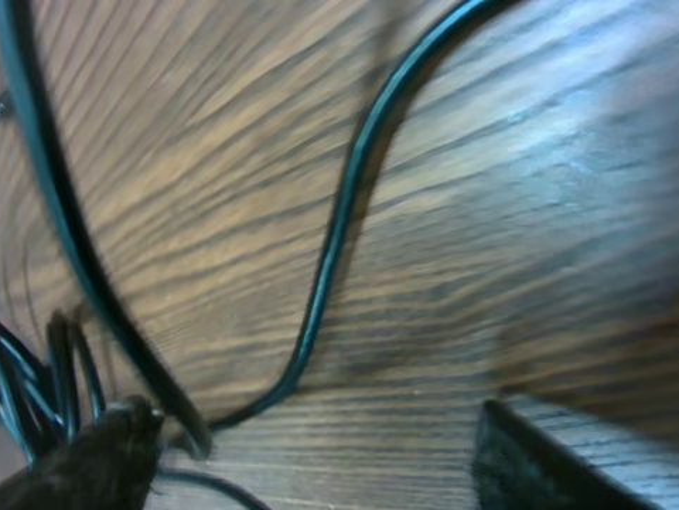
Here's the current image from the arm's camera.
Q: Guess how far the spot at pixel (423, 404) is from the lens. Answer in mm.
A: 121 millimeters
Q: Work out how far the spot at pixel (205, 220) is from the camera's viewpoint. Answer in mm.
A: 151 millimeters
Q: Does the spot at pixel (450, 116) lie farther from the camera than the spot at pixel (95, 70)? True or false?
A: False
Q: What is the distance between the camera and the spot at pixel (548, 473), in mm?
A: 66 millimeters
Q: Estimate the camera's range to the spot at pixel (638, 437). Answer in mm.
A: 94 millimeters
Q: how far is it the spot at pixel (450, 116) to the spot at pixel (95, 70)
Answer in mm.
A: 137 millimeters
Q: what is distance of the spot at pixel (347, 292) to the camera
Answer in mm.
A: 126 millimeters
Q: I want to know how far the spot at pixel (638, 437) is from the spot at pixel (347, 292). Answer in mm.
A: 71 millimeters
